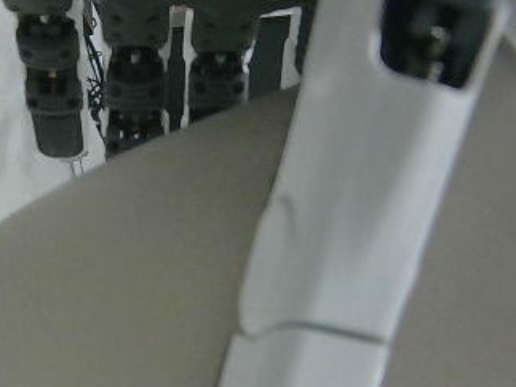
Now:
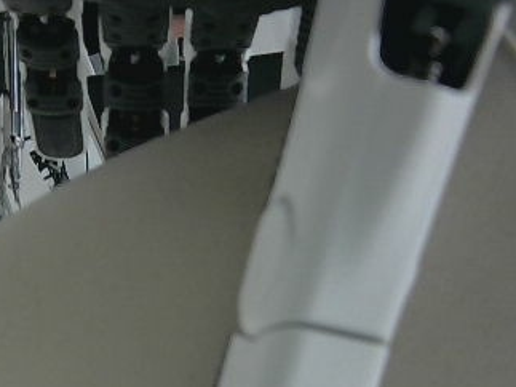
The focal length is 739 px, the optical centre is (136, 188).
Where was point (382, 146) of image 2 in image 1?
moved
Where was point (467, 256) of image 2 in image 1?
moved
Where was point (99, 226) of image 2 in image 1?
moved
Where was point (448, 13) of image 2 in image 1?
on the gripper
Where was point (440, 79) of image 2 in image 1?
on the gripper
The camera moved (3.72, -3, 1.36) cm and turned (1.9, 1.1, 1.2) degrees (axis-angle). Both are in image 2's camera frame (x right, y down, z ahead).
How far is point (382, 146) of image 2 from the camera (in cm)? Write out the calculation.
Match in image 1: it moved, so can't triangulate
Estimated depth ≈ 7.2 cm
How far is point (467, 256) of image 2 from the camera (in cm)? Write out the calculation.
Match in image 1: it moved, so can't triangulate
Estimated depth ≈ 9.7 cm
